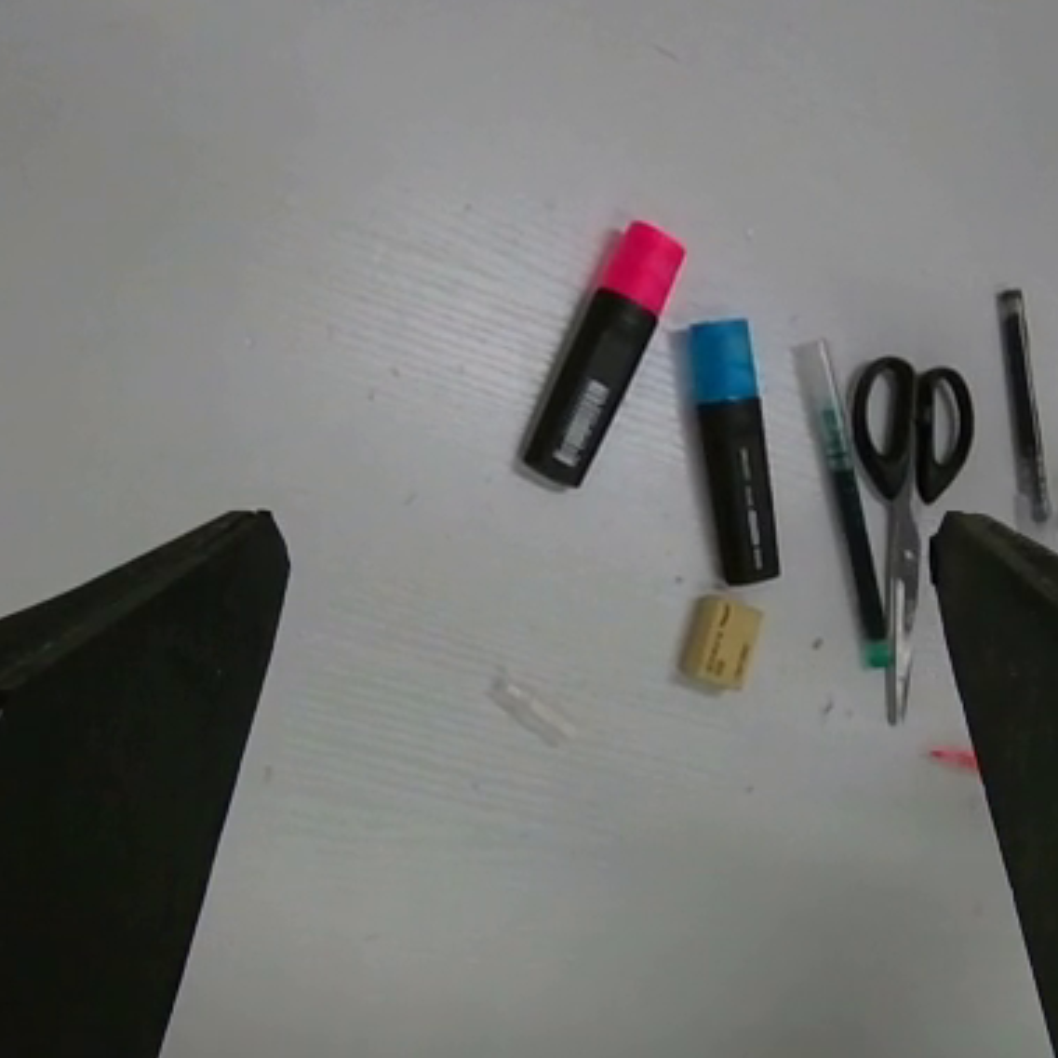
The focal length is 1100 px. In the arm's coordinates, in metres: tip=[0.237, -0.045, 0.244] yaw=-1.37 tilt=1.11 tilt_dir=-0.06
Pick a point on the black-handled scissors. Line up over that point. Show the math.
Black-handled scissors: pixel (905, 467)
Spot straight below the gripper: (310, 569)
Gap right in the image: about 0.248 m
Gap up in the image: about 0.043 m
Image right, in the arm's axes = (cos(yaw), sin(yaw)) = (cos(-1.37), sin(-1.37)) = (0.199, -0.980)
Image up, in the arm's axes = (-sin(yaw), cos(yaw)) = (0.980, 0.199)
Move = gap right * image right + gap up * image up = 0.248 * (0.199, -0.980) + 0.043 * (0.980, 0.199) = (0.091, -0.234) m
New position = tip + move = (0.237, -0.045) + (0.091, -0.234) = (0.328, -0.279) m
Length of the move = sqrt(0.091^2 + (-0.234)^2) = 0.251 m
Lined up already (within 0.02 m)? 0.251 >= 0.02, so no
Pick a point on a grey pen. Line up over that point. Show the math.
Grey pen: pixel (1011, 302)
Spot straight below the gripper: (310, 569)
Gap right in the image: about 0.318 m
Gap up in the image: about 0.125 m
Image right, in the arm's axes = (cos(yaw), sin(yaw)) = (cos(-1.37), sin(-1.37)) = (0.199, -0.980)
Image up, in the arm's axes = (-sin(yaw), cos(yaw)) = (0.980, 0.199)
Move = gap right * image right + gap up * image up = 0.318 * (0.199, -0.980) + 0.125 * (0.980, 0.199) = (0.186, -0.287) m
New position = tip + move = (0.237, -0.045) + (0.186, -0.287) = (0.423, -0.332) m
Length of the move = sqrt(0.186^2 + (-0.287)^2) = 0.342 m
Lined up already (within 0.02 m)? 0.342 >= 0.02, so no
